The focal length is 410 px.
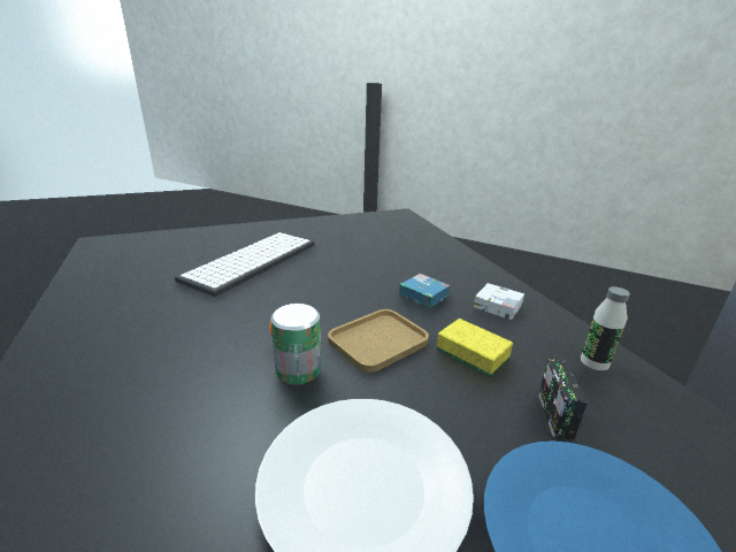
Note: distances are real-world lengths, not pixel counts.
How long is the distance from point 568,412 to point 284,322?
0.412 meters

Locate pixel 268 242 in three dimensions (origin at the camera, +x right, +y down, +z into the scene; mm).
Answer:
(-276, -94, 1138)

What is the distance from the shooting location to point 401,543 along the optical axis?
42.9cm

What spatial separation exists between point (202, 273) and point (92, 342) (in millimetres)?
279

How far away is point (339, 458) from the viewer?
0.523 meters

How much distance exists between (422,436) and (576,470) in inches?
7.57

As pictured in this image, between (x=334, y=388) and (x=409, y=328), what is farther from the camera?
(x=409, y=328)

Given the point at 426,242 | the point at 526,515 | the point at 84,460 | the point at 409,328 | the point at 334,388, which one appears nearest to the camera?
the point at 526,515

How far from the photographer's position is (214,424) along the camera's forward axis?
0.571m

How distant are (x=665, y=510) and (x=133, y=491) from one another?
60.7 cm

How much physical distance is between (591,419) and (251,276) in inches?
29.07

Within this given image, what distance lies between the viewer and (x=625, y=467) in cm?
50.3

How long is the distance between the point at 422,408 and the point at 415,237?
2.355 ft

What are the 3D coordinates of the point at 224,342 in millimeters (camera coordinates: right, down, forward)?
(-260, 120, 744)

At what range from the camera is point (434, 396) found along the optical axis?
636 millimetres

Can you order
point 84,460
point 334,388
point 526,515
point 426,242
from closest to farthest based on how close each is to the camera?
point 526,515, point 84,460, point 334,388, point 426,242

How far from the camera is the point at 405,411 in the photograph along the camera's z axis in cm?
57.5

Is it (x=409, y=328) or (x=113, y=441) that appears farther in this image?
(x=409, y=328)

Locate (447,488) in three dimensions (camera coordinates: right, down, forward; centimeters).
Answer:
(9.4, 24.8, 48.0)

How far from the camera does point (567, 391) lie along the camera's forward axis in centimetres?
55.2

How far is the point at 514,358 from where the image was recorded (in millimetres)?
728

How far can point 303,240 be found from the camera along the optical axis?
1.153 metres
